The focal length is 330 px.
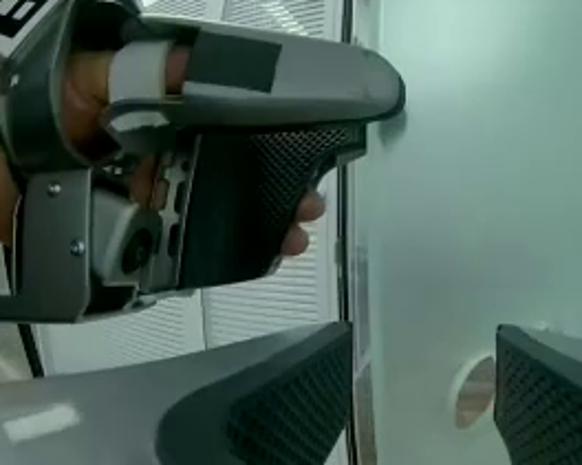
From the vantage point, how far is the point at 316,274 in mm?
781

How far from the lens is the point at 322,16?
749 millimetres

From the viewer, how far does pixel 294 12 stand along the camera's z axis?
79.6 cm

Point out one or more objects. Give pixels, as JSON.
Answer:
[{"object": "glass door", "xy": [514, 60]}]

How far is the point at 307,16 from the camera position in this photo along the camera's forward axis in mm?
773

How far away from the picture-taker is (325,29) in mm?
745

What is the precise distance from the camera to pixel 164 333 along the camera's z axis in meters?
1.015
